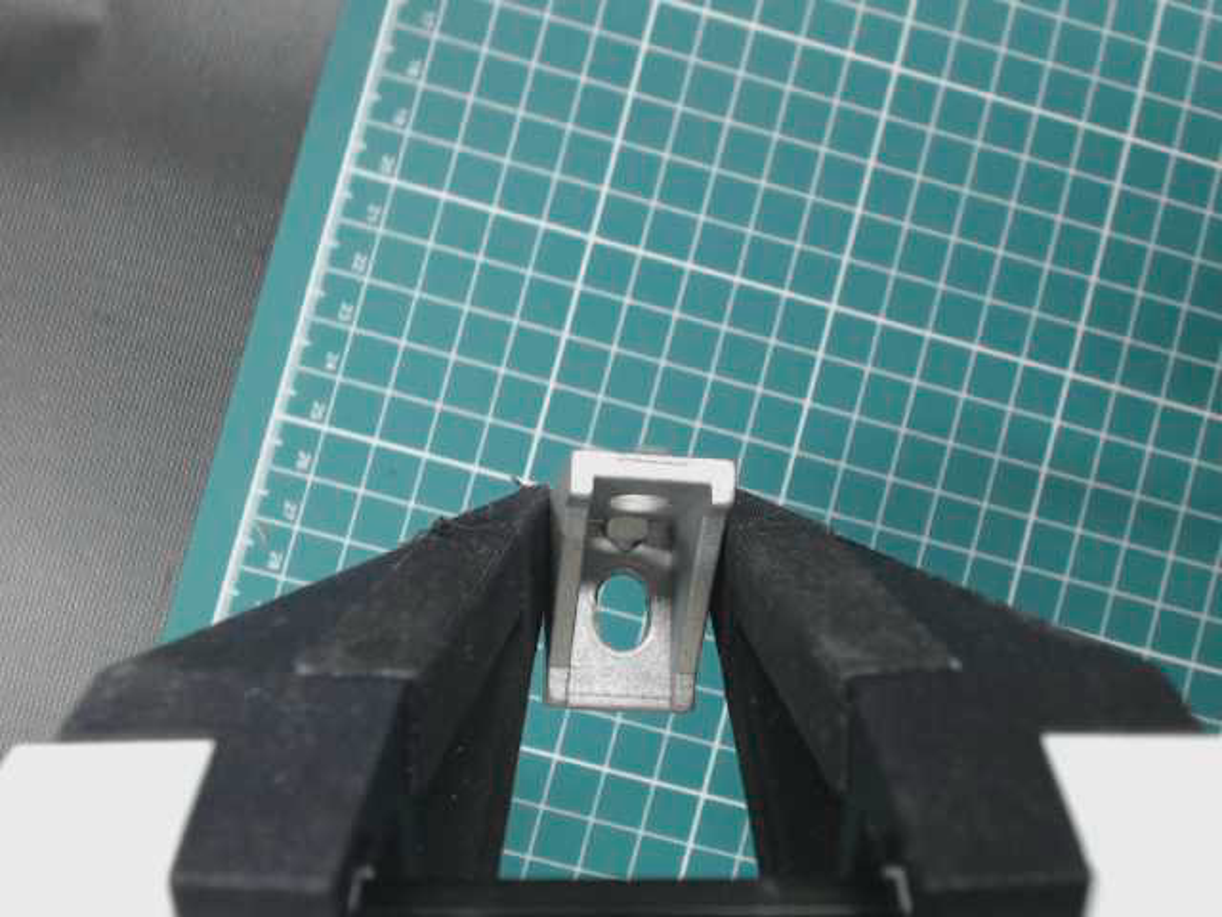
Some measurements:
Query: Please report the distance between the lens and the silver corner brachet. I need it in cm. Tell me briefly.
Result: About 15.3 cm.
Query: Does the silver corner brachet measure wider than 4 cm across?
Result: no
